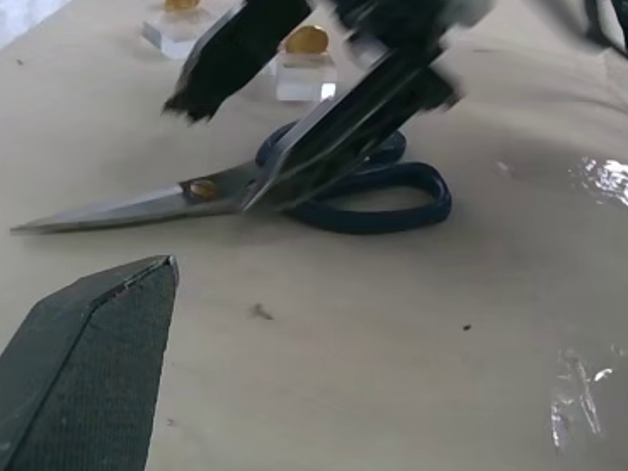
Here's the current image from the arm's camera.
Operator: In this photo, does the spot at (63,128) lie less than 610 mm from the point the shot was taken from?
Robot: yes
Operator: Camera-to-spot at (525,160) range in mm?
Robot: 328 mm
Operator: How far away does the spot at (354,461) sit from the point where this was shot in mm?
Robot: 185 mm
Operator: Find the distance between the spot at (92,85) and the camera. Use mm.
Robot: 319 mm
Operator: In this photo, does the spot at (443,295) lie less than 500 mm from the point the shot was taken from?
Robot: yes
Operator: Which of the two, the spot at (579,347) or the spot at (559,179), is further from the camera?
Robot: the spot at (559,179)
